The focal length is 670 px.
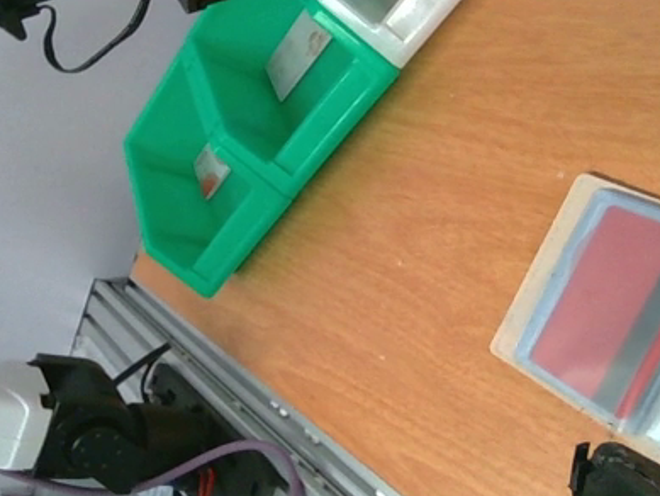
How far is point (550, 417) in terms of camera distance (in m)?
0.34

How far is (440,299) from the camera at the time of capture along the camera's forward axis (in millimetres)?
405

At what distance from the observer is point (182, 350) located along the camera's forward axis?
612 mm

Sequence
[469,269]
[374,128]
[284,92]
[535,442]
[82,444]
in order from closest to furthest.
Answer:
[535,442], [469,269], [82,444], [374,128], [284,92]

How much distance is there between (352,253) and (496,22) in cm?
17.4

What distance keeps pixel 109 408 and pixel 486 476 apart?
25.0 cm

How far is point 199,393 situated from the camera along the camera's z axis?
22.08 inches

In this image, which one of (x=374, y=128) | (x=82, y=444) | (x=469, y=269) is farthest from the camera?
(x=374, y=128)

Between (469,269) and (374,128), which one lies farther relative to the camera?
(374,128)

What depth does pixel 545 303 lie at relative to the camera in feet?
1.14

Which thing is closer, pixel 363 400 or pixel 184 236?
pixel 363 400

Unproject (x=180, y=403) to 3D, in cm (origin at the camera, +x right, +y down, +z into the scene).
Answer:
(-12.9, 13.4, 56.5)

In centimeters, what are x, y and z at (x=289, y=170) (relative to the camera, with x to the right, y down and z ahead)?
(-3.0, -5.5, 47.6)

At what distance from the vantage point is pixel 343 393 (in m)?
0.45

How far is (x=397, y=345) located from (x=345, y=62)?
222 mm

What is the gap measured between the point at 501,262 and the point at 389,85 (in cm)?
16.4

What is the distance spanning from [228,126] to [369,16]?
0.410 ft

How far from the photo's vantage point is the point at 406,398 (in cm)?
40.8

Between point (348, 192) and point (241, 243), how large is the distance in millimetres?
93

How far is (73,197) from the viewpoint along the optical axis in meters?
0.73

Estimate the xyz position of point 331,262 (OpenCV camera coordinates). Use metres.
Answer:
(0.000, 0.010, 0.483)

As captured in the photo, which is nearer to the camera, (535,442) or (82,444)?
(535,442)

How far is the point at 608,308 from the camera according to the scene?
0.32 meters
